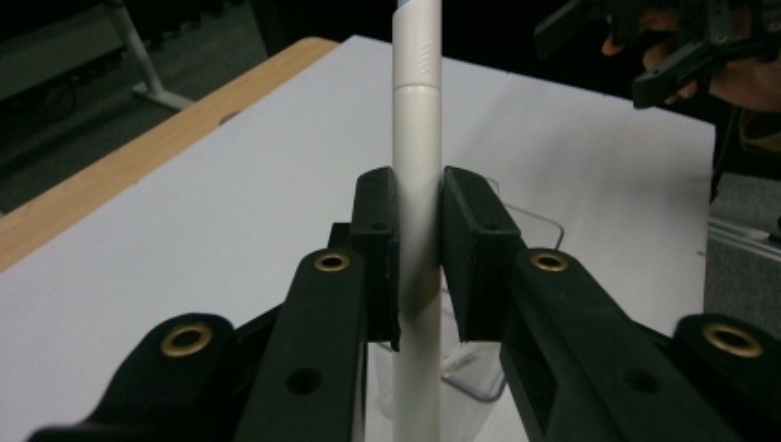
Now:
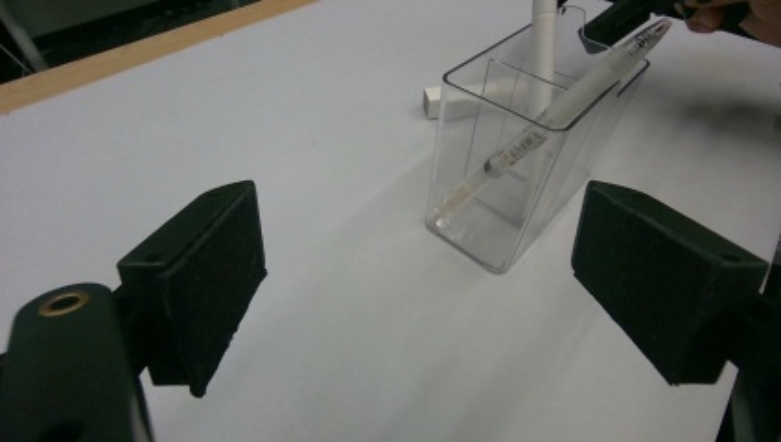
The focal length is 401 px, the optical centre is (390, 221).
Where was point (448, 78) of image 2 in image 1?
hidden
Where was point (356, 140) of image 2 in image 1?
hidden
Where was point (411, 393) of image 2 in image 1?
out of view
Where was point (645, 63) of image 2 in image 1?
[561, 232]
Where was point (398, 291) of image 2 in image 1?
out of view
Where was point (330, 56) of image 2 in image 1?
[256, 189]
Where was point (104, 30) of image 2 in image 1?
[0, 113]
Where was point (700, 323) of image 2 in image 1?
on the gripper
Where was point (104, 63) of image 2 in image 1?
[5, 233]
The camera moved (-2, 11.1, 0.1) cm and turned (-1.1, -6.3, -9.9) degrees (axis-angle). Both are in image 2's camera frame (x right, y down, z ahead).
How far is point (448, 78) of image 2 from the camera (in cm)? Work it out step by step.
Same point in image 1: hidden, so can't triangulate
Estimated depth ~ 18.5 cm
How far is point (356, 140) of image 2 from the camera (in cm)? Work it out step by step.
Same point in image 1: hidden, so can't triangulate
Estimated depth ~ 31.5 cm
